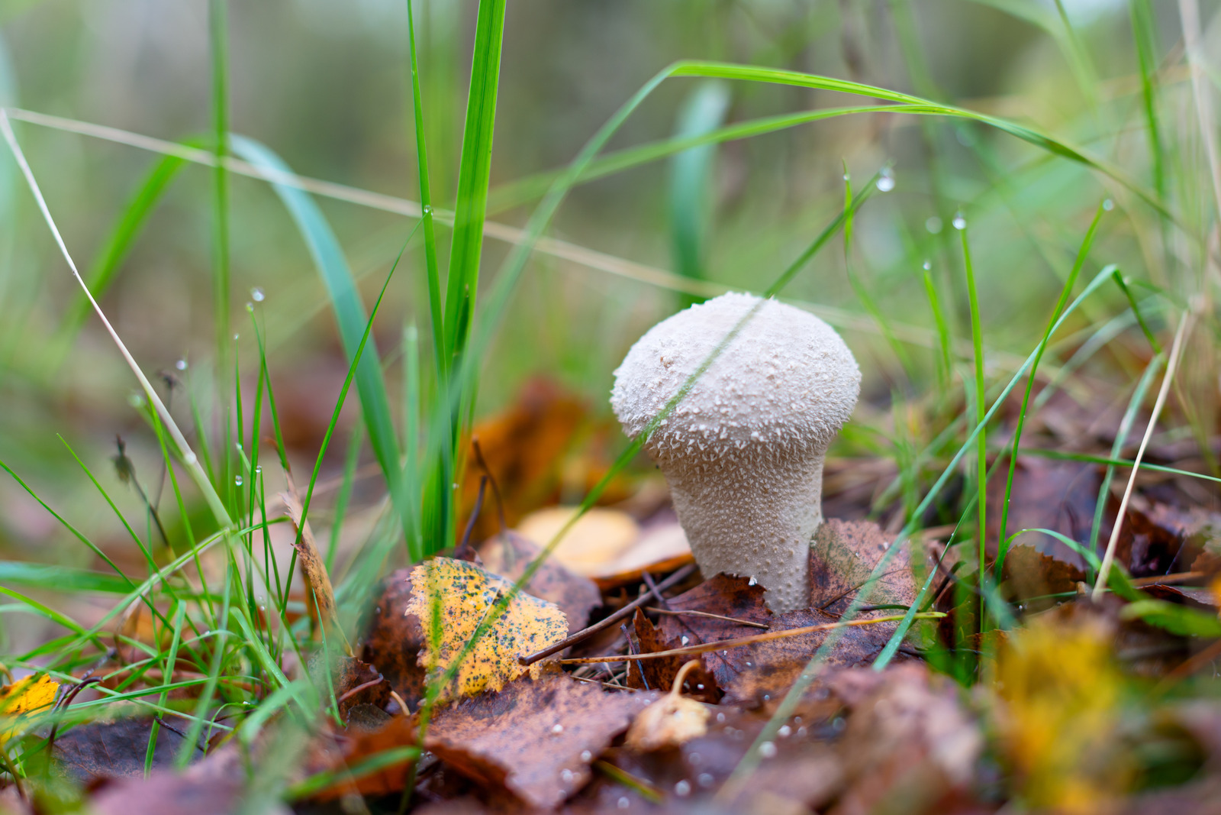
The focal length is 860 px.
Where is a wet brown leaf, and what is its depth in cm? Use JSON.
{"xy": [827, 605], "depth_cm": 15.6}
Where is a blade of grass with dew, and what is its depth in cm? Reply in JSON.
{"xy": [341, 305], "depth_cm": 18.7}
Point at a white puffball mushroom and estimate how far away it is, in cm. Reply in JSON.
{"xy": [742, 433], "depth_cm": 14.8}
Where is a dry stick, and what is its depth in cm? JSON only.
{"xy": [746, 641], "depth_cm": 14.0}
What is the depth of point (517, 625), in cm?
15.5
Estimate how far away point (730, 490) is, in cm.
16.2
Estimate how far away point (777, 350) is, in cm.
15.1
